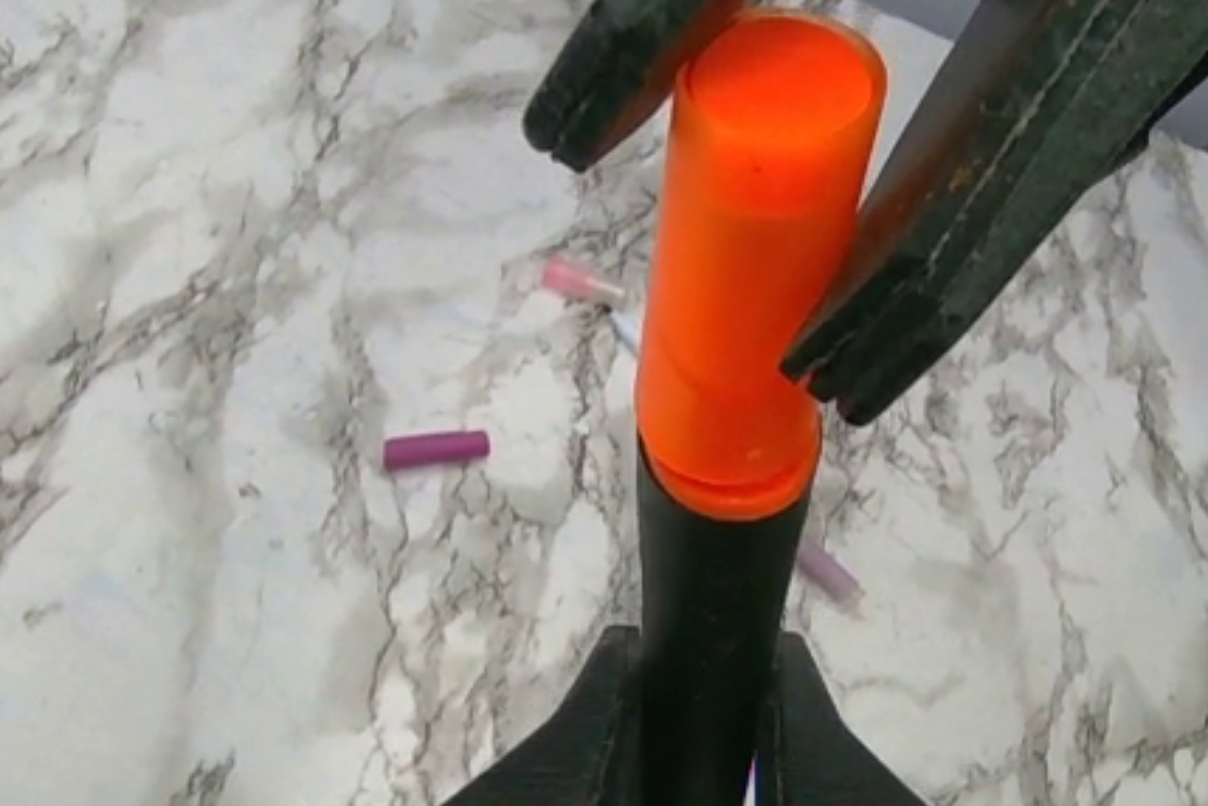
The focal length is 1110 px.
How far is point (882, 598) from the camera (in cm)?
47.6
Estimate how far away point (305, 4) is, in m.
0.55
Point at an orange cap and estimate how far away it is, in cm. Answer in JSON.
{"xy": [775, 105], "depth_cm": 8.0}
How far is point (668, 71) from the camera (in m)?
0.08
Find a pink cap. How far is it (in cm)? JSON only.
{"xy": [564, 274], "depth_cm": 50.6}
